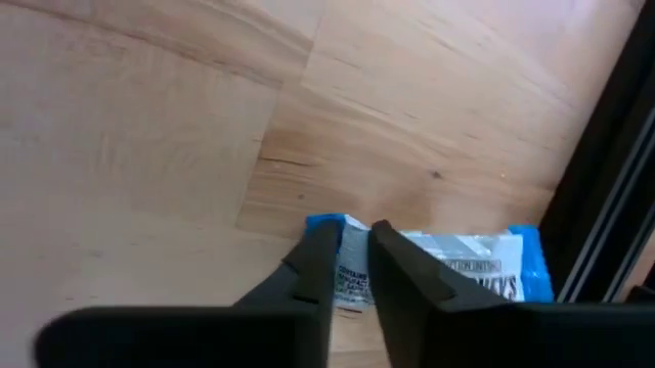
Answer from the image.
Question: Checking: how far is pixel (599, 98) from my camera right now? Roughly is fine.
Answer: approximately 0.15 m

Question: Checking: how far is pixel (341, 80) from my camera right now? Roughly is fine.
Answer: approximately 0.10 m

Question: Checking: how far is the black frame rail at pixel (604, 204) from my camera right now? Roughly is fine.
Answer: approximately 0.16 m

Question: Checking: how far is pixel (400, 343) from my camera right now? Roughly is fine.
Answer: approximately 0.08 m

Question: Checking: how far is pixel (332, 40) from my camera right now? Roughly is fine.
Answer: approximately 0.09 m

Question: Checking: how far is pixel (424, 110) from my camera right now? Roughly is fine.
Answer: approximately 0.11 m

